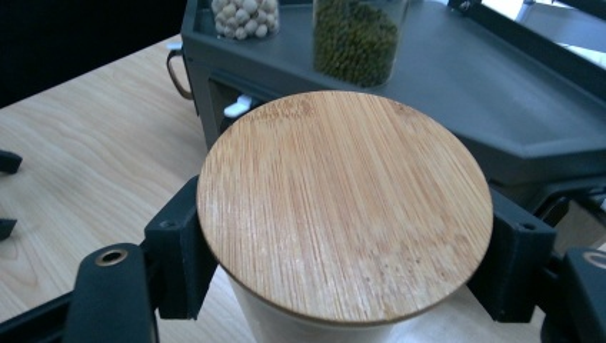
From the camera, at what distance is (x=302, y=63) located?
0.838 ft

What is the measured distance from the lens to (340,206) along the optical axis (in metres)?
0.058

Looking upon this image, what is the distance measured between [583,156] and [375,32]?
132mm

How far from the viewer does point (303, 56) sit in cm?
26.6

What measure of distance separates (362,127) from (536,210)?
0.163m

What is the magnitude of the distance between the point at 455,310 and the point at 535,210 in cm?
11.2

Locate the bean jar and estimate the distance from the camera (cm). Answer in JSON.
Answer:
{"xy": [358, 37], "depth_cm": 20.0}

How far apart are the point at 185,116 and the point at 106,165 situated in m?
0.113

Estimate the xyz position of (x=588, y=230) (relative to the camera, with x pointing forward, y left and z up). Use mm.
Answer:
(181, -167, -35)

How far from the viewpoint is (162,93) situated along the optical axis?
45.2 centimetres

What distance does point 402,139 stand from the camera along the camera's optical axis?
0.069 metres

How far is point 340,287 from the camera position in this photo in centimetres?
4.8

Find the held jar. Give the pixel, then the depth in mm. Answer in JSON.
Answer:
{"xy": [343, 207], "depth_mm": 58}

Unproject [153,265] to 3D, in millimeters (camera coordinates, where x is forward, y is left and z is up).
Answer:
(66, 32, -20)

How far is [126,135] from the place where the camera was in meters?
0.388

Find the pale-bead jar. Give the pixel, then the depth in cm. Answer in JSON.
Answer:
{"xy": [245, 19], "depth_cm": 26.9}

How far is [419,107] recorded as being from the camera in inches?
8.40

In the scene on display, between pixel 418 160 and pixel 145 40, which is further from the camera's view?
pixel 145 40

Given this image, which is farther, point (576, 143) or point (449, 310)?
point (449, 310)

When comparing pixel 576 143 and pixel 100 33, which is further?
pixel 100 33
